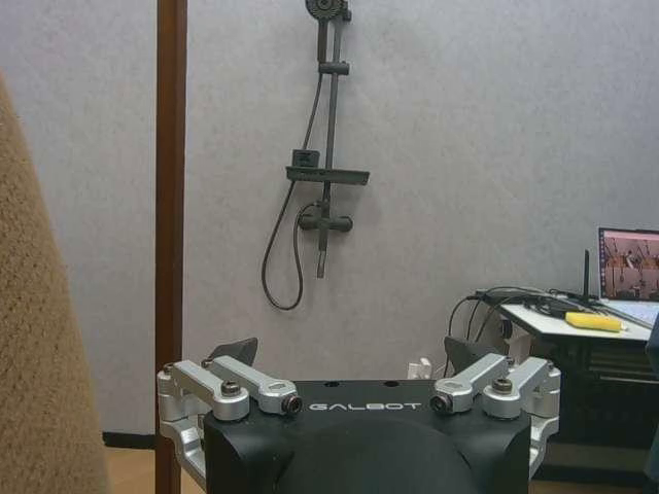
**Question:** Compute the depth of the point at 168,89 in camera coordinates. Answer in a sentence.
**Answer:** The distance from the camera to the point at 168,89 comes out to 70 cm.

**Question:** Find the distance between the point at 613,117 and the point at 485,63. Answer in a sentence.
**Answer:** The point at 613,117 and the point at 485,63 sit about 49 cm from each other.

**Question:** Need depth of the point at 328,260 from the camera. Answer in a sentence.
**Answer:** From the viewpoint of this photo, the point at 328,260 is 151 cm away.

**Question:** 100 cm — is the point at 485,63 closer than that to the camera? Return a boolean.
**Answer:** false

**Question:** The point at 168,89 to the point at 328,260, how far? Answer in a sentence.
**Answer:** The segment joining the point at 168,89 and the point at 328,260 has a length of 91 cm.

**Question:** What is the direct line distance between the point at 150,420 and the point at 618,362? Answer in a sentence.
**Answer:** The point at 618,362 lies at a distance from the point at 150,420 of about 162 cm.

